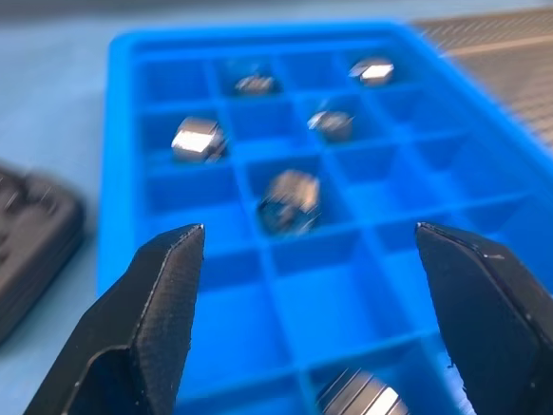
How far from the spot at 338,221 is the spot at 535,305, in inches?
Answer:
Somewhere around 5.5 in.
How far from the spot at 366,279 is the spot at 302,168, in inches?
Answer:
Somewhere around 2.9 in.
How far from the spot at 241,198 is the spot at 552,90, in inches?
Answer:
Somewhere around 14.2 in.
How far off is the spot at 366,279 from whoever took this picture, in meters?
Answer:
The depth is 0.190 m.
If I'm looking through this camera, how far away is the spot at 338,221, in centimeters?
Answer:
It's roughly 20.5 cm from the lens.
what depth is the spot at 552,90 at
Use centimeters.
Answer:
Roughly 37.4 cm from the viewpoint.
